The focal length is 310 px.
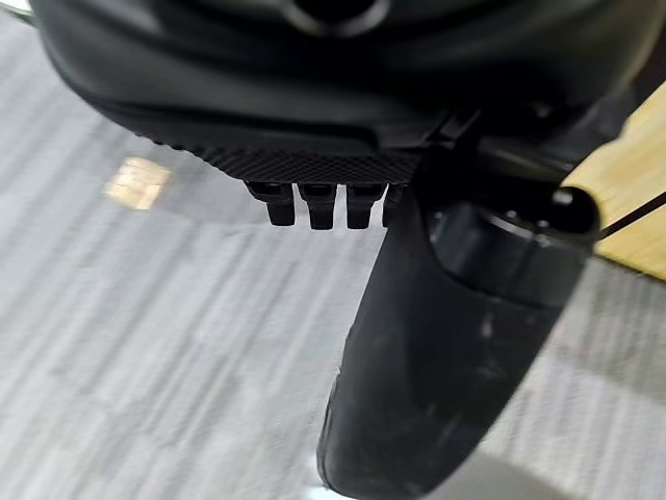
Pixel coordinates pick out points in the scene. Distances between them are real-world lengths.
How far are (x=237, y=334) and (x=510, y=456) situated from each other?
1.774 ft

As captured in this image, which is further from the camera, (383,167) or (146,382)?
(146,382)

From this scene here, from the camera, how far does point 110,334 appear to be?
0.666 meters

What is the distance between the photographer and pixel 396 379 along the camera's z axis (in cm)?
6.8

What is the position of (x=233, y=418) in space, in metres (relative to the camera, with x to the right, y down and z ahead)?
(-0.212, 0.289, 0.591)

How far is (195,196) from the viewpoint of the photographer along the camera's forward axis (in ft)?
2.493

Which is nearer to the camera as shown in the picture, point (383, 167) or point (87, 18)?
point (87, 18)

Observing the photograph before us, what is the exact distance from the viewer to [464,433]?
70 millimetres

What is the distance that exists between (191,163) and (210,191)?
4.03 inches

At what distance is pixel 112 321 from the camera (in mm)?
676

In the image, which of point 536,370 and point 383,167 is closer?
point 383,167

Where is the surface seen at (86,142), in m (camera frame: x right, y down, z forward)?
(-0.698, -0.326, 0.843)

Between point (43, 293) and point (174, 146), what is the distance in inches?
36.34

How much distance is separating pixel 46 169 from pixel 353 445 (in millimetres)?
1128

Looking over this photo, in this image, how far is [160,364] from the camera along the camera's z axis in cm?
63.7

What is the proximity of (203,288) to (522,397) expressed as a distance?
66.1 cm

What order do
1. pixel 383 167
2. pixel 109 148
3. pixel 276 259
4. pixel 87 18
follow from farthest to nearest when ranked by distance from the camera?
pixel 109 148
pixel 276 259
pixel 383 167
pixel 87 18

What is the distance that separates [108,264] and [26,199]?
333 millimetres

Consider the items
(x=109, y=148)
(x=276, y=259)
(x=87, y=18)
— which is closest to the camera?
(x=87, y=18)

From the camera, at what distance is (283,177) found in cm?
8.7

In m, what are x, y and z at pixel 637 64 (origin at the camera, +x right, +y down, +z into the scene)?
(0.042, -0.029, 0.044)

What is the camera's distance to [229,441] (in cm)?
57.8

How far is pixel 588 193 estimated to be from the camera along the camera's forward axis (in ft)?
0.174
